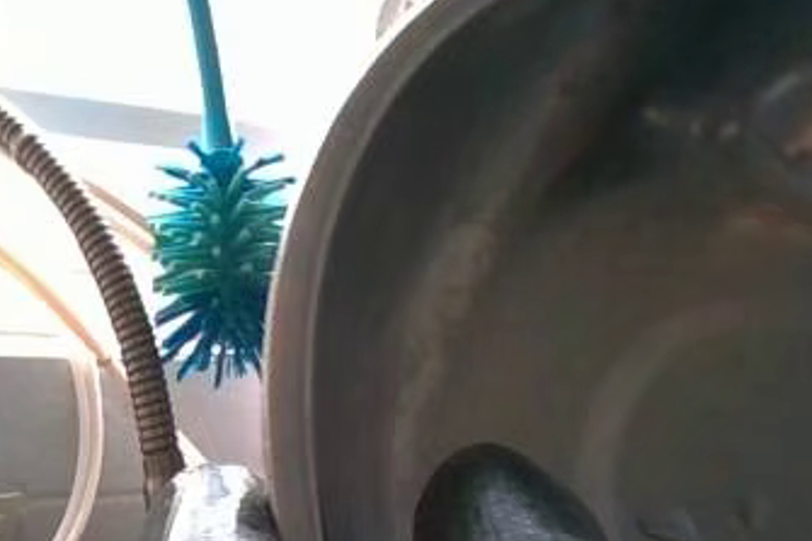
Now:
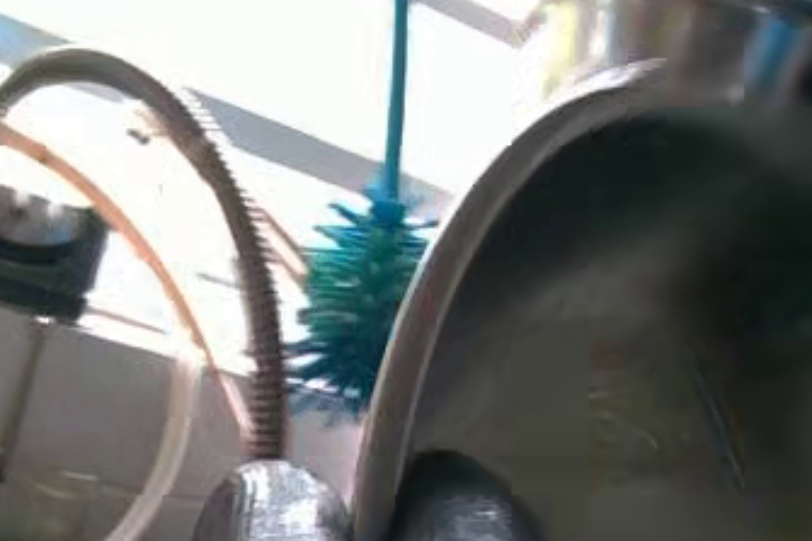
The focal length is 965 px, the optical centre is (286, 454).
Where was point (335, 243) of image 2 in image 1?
[174, 205]
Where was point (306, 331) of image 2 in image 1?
[164, 297]
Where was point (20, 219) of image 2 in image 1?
out of view
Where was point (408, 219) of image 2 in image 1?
[241, 164]
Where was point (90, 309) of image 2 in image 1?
out of view
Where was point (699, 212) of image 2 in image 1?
moved
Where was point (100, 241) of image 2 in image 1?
out of view
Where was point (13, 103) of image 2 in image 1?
out of view
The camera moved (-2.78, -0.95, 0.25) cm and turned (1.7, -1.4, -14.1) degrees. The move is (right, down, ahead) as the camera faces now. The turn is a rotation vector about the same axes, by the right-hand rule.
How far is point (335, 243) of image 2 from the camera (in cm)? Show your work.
Match in image 1: (174, 205)
Lens distortion: small
With the camera's turn undone = (174, 205) rotated by (-1.7, 1.4, 14.1) degrees = (258, 219)
Disparity in x = 258 − 335 = -77 px
Pixels from centre = 258 − 286 = -28 px
Depth = (focal length × move right − pixels from centre × move ahead) / disparity = (965 × (-2.78) − (-28) × 0.25) / (-77) = (-2682.7 − (-7)) / (-77) = -2675.7 / (-77) = 34.7 cm
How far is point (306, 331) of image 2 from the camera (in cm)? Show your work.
Match in image 1: (164, 297)
Lens distortion: small
With the camera's turn undone = (164, 297) rotated by (-1.7, 1.4, 14.1) degrees = (226, 304)
Disparity in x = 226 − 306 = -80 px
Pixels from centre = 226 − 286 = -60 px
Depth = (focal length × move right − pixels from centre × move ahead) / disparity = (965 × (-2.78) − (-60) × 0.25) / (-80) = (-2682.7 − (-15)) / (-80) = -2667.7 / (-80) = 33.3 cm
